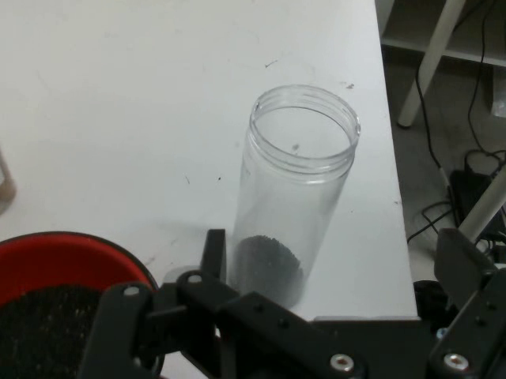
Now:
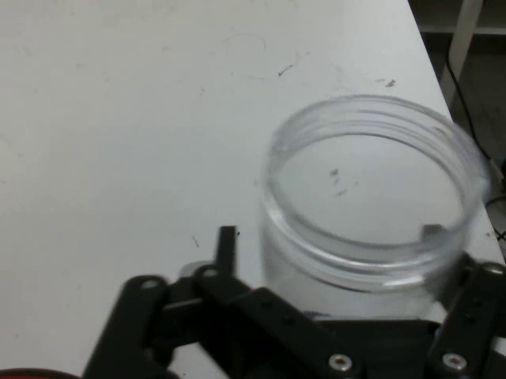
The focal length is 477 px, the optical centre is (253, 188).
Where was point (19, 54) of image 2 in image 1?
[57, 17]
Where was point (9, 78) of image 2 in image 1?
[48, 36]
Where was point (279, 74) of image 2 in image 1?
[266, 66]
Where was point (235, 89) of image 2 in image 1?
[230, 72]
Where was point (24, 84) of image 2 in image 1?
[60, 42]
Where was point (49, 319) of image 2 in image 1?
[77, 217]
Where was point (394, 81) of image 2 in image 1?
[353, 85]
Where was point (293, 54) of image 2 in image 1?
[280, 51]
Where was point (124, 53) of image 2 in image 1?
[144, 29]
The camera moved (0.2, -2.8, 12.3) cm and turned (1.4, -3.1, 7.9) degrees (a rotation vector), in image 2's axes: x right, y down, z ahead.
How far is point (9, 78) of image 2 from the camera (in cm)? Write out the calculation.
In image 1: (48, 36)
Lens distortion: small
With the camera's turn undone = (48, 36) rotated by (-1.4, 3.1, -7.9) degrees = (62, 79)
Parallax in x = 62 - 9 = 53 px
Pixels from centre = 62 - 253 = -191 px
Depth = (focal length · move right - pixels from centre · move ahead) / parallax = (477 · 0.2 - (-191) · 12.3) / 53 = (95.4 - (-2349.3)) / 53 = 2444.7 / 53 = 46.1 cm
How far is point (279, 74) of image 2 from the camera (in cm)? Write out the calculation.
In image 1: (266, 66)
Lens distortion: small
With the camera's turn undone = (266, 66) rotated by (-1.4, 3.1, -7.9) degrees = (276, 76)
Parallax in x = 276 - 279 = -3 px, too small to triangulate
Estimated depth ≈ 46.2 cm
